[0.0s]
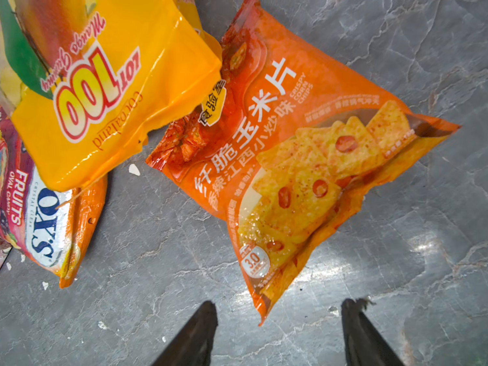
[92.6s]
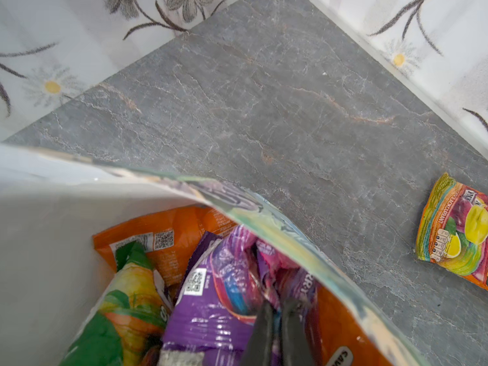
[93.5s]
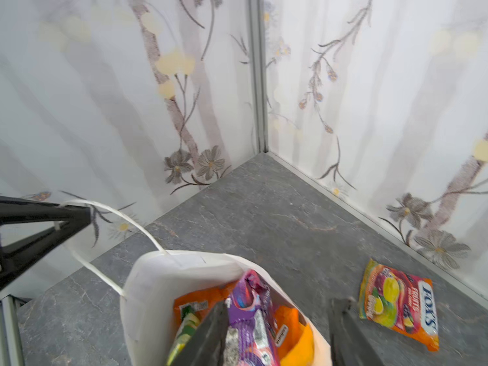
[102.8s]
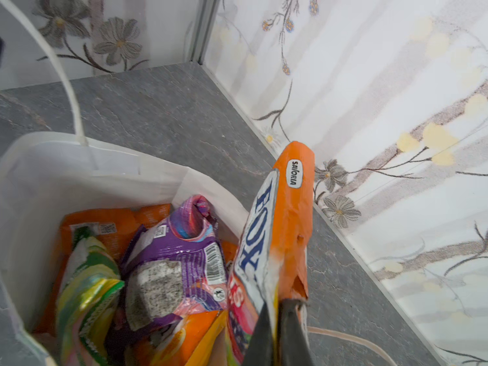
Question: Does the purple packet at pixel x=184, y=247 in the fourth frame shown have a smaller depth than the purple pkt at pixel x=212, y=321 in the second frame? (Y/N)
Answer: N

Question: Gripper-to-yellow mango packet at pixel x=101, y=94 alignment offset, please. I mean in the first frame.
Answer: 9.8cm to the left and 7.7cm up

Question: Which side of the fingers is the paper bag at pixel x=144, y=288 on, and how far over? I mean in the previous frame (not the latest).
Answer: 15.4cm to the left

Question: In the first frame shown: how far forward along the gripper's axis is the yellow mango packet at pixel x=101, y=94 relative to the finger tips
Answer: 6.9cm

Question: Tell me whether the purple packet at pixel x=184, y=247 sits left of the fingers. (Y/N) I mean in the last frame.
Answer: Y

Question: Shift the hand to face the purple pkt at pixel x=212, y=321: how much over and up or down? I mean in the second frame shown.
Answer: 2.7cm to the left and 0.2cm down

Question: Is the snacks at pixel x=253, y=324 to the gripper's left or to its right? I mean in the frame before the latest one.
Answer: Left

